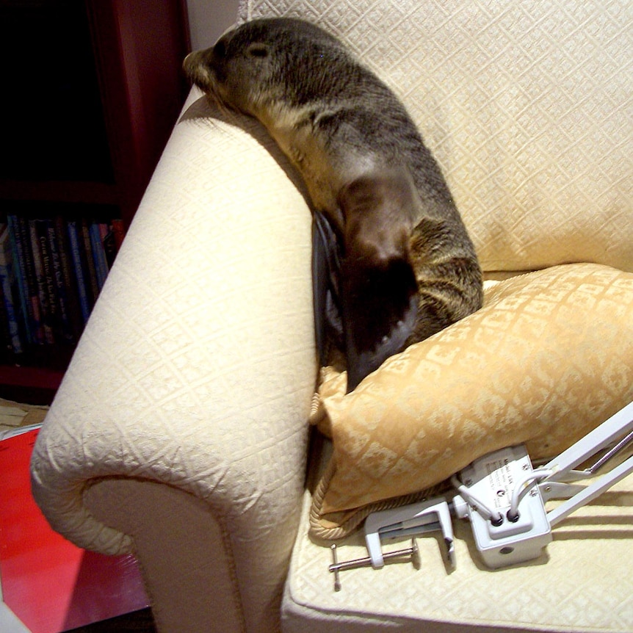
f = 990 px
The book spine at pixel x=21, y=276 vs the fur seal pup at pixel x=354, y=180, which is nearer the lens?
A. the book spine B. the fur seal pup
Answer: B
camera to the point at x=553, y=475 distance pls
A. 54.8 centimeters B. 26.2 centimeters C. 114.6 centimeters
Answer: C
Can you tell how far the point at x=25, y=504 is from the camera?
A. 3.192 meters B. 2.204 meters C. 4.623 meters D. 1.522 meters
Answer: D
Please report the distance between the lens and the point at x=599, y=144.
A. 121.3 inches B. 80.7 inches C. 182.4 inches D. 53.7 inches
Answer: D
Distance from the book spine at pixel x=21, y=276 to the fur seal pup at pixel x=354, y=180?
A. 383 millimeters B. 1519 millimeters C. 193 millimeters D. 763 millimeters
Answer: D
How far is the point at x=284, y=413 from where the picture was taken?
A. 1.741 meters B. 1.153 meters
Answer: B
